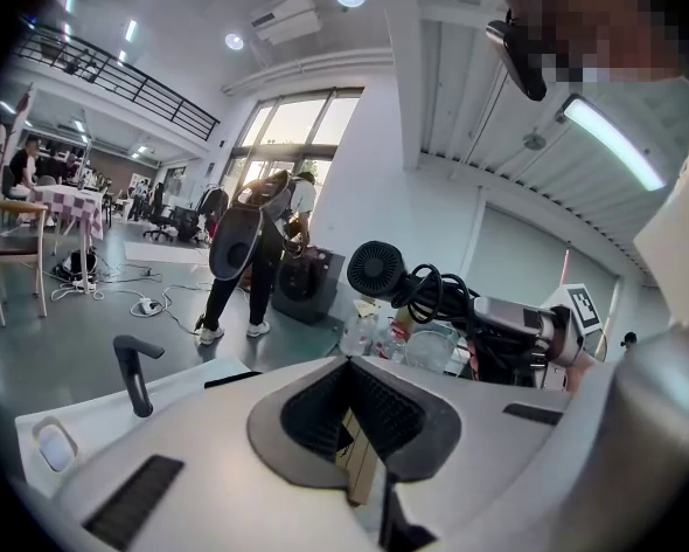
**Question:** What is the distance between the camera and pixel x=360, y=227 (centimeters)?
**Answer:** 248 cm

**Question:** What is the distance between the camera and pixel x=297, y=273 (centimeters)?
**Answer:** 194 cm

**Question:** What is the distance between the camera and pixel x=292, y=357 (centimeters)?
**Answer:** 135 cm

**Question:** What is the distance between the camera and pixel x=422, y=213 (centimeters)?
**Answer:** 221 cm

